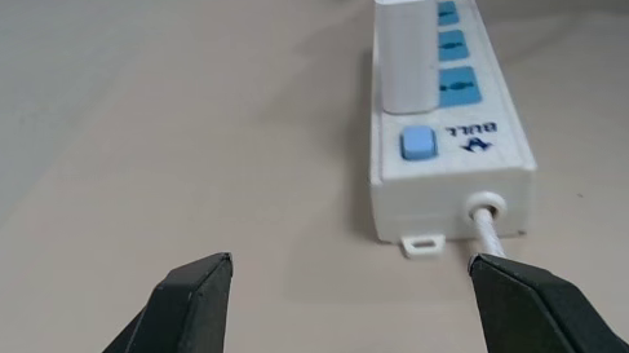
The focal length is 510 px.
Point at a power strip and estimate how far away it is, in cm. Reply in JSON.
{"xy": [448, 160], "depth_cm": 18.5}
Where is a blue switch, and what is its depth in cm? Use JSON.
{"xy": [420, 145], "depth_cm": 18.8}
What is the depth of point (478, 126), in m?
0.20
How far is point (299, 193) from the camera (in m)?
0.24
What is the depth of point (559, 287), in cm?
7.6
